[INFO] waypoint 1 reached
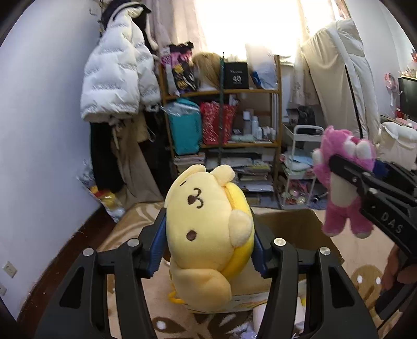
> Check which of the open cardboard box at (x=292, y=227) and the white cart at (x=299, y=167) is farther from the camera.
The white cart is more distant.
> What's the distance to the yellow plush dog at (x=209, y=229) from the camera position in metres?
I'd estimate 0.083 m.
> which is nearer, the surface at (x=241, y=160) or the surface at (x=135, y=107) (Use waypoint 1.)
The surface at (x=135, y=107) is closer to the camera.
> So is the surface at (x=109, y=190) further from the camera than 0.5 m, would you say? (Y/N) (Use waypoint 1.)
Y.
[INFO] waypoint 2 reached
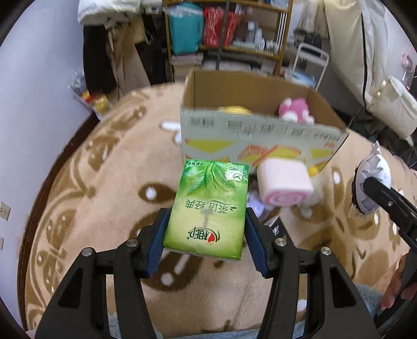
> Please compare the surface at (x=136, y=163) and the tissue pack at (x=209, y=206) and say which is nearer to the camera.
The tissue pack at (x=209, y=206) sits closer.
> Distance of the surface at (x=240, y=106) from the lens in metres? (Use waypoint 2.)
Maybe 0.296 m.
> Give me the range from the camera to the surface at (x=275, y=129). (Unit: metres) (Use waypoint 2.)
Roughly 0.167 m from the viewpoint.
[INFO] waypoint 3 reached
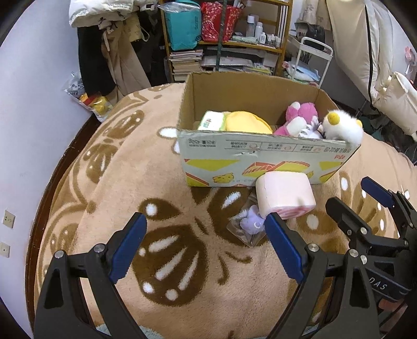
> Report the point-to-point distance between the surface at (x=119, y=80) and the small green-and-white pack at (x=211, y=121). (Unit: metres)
Estimated: 0.931 m.
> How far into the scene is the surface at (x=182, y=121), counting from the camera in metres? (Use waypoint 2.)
0.164 m from the camera.
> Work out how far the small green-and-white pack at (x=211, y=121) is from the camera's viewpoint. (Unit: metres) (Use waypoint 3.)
Depth: 0.192 m.
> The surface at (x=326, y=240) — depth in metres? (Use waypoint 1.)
About 0.197 m.
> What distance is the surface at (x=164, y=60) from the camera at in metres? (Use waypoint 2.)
Estimated at 0.859 m.
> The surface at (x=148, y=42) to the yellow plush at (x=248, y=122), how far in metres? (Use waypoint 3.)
My estimate is 0.973 m.
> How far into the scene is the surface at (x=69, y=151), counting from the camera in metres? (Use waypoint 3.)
0.805 m from the camera.
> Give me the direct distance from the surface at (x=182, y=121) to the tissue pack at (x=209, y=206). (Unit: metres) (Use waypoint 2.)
About 0.099 m, straight-line.
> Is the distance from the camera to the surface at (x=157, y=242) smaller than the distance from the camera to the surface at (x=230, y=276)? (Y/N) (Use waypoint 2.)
Y.
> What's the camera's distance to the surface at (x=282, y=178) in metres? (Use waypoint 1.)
The surface at (x=282, y=178) sits about 1.085 m away.
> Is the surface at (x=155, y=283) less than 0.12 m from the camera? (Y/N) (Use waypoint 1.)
N.
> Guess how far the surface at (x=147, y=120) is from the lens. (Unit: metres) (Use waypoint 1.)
1.003 m.
